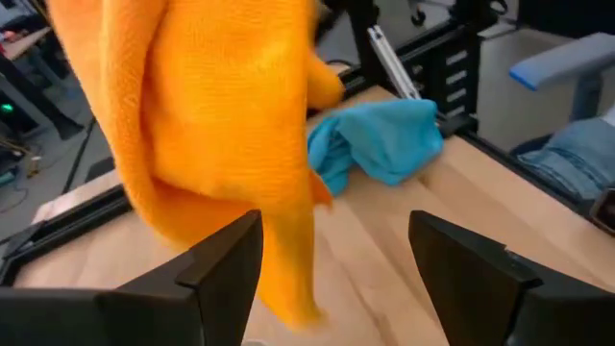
In the image from the wrist camera, what shift lines the gripper up on the orange cloth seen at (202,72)? -> Left 0.052 m / up 0.052 m.
State whether the blue towel seen at (381,135) appears left or right of the gripper. -> Right.
how far forward along the gripper's pointing direction is the blue towel seen at (381,135) relative to the finger tips -> Roughly 0.305 m.
if the hand moves 0.01 m straight ahead, does it still fall short of the orange cloth -> Yep.
